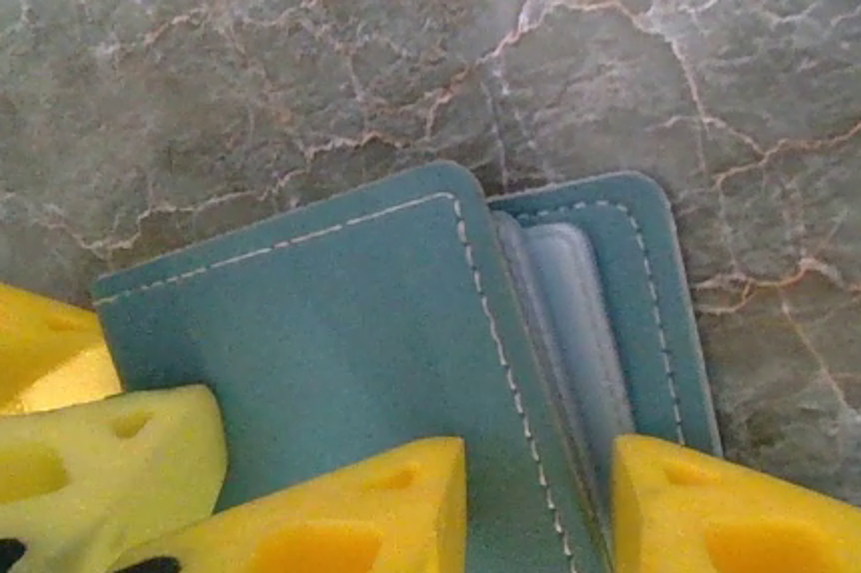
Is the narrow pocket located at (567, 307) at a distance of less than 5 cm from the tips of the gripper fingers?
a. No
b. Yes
b. Yes
